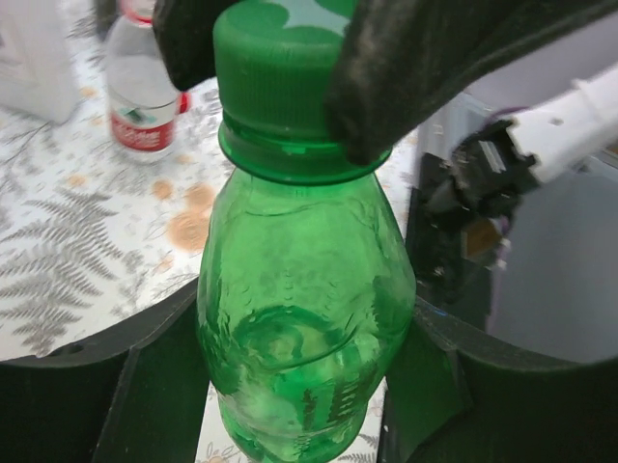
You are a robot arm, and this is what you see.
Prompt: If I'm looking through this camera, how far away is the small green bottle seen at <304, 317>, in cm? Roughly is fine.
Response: Approx. 8cm.

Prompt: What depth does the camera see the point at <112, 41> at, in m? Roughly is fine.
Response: Approx. 0.29m.

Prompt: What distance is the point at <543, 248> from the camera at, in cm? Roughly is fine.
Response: Approx. 55cm.

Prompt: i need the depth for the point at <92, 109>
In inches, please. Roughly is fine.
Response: Approx. 16in.

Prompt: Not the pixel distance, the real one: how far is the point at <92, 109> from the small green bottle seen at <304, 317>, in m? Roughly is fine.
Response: Approx. 0.43m.

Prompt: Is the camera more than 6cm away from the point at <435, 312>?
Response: Yes.

